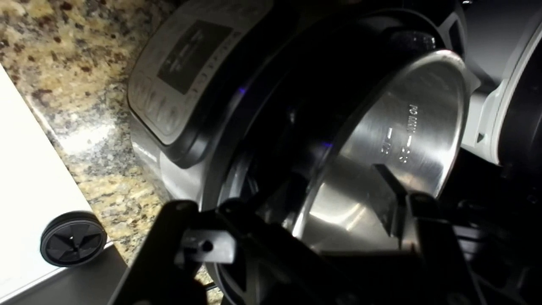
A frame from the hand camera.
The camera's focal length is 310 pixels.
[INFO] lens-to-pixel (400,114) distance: 26.6 cm
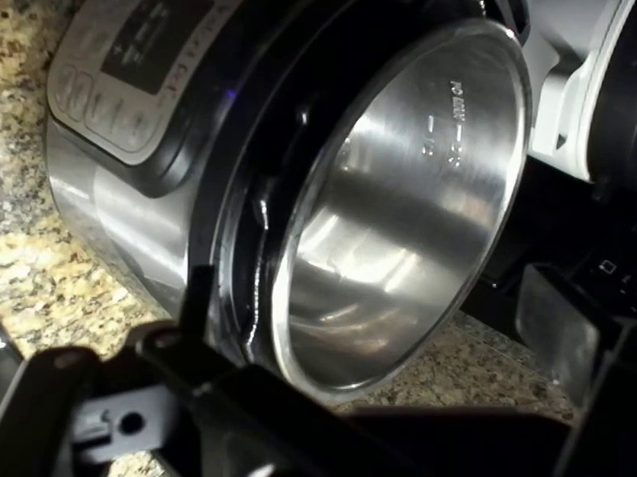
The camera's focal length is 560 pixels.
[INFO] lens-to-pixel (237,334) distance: 23.5 cm
